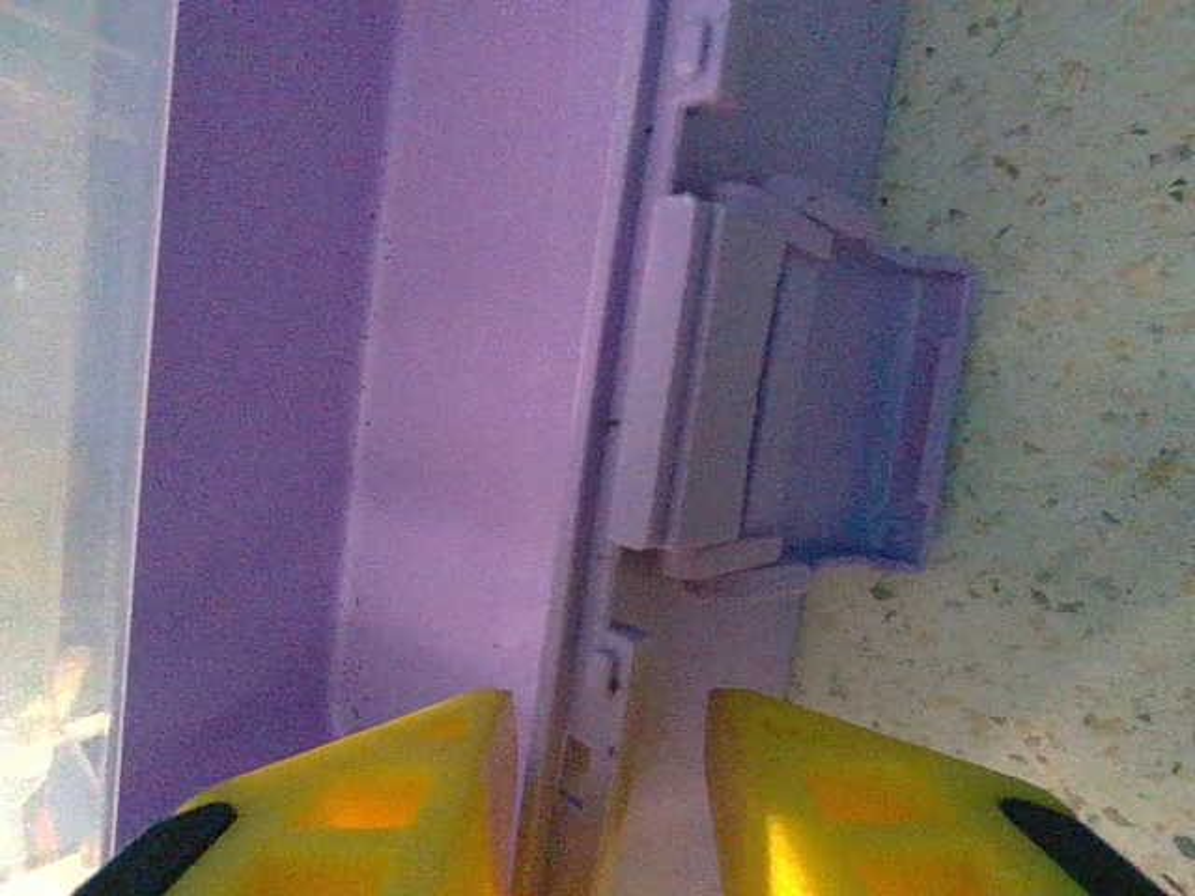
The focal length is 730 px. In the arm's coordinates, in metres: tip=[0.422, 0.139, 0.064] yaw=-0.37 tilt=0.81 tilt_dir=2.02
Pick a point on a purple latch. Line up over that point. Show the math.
Purple latch: pixel (822, 420)
Spot straight below the gripper: (764, 662)
Error right in the picture ≈ 0.019 m
Error up in the picture ≈ 0.040 m
Picture right, in the arm's axes = (cos(yaw), sin(yaw)) = (cos(-0.37), sin(-0.37)) = (0.932, -0.362)
Picture up, in the arm's axes = (-sin(yaw), cos(yaw)) = (0.362, 0.932)
Move = error right · picture right + error up · picture up = 0.019 · (0.932, -0.362) + 0.040 · (0.362, 0.932) = (0.032, 0.030) m
New position = tip + move = (0.422, 0.139) + (0.032, 0.030) = (0.454, 0.169) m
Length of the move = √(0.032² + 0.030²) = 0.044 m
Lined up already (within 0.02 m)? 0.044 ≥ 0.02, so no
